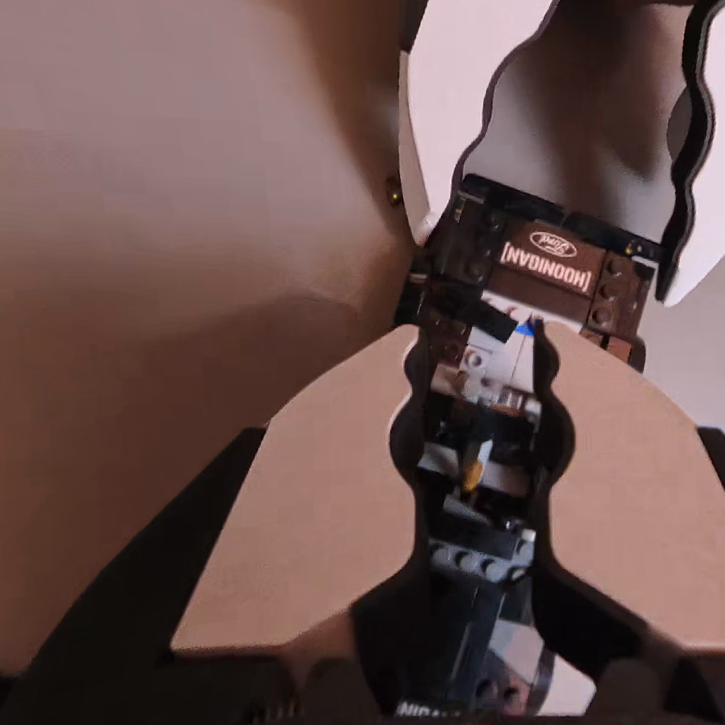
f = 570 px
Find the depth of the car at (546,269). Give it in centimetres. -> It's 16.2 centimetres away.
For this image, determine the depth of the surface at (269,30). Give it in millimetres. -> Maybe 199 millimetres.
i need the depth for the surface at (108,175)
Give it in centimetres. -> The surface at (108,175) sits about 20.0 centimetres away.
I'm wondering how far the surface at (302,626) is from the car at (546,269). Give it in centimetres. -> Looks like 12.7 centimetres.
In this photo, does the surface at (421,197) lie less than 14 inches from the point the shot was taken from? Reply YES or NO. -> YES
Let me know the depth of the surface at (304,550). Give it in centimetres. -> Somewhere near 7.7 centimetres.
